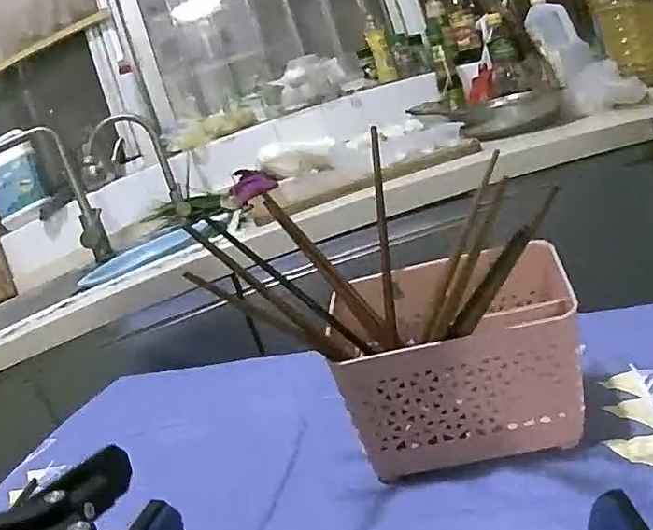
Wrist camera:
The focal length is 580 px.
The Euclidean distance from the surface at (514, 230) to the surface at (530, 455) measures 570 millimeters.
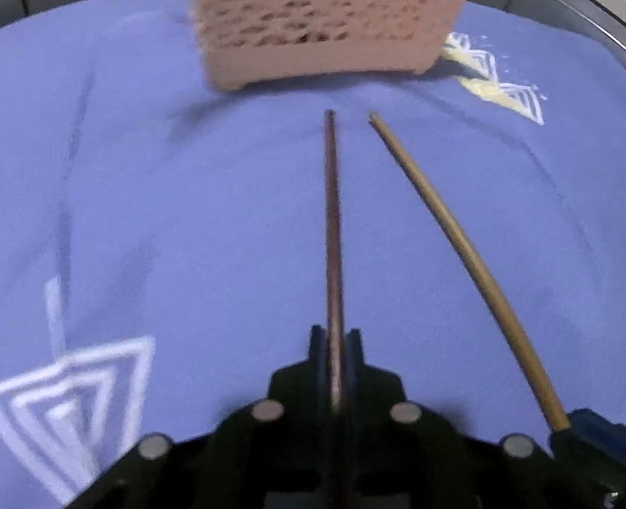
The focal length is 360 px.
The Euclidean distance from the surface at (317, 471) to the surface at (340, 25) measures 196 millimeters.
